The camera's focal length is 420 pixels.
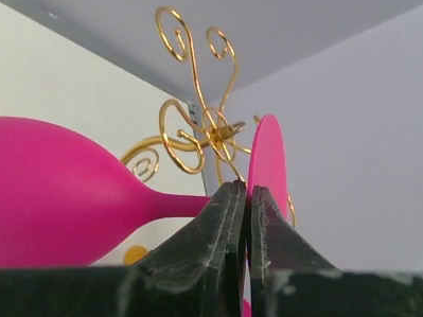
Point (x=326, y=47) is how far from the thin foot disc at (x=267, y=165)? It's about 0.898 meters.
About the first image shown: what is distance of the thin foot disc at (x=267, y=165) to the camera It's about 0.155 meters away.
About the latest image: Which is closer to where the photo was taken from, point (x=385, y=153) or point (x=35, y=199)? Point (x=35, y=199).
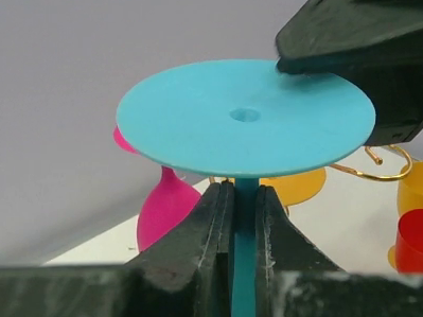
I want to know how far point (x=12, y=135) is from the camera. Approximately 0.633 meters.
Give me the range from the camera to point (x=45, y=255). The depth is 0.753 meters.
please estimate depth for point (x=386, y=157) Roughly 0.886 meters from the viewpoint.
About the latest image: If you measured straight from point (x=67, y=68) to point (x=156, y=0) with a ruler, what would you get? My estimate is 0.175 meters.
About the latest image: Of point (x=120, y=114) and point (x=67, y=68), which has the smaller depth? Point (x=120, y=114) is the nearer one.
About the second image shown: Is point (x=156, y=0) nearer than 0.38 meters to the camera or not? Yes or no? No
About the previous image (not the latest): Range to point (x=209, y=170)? 1.053 meters, roughly.
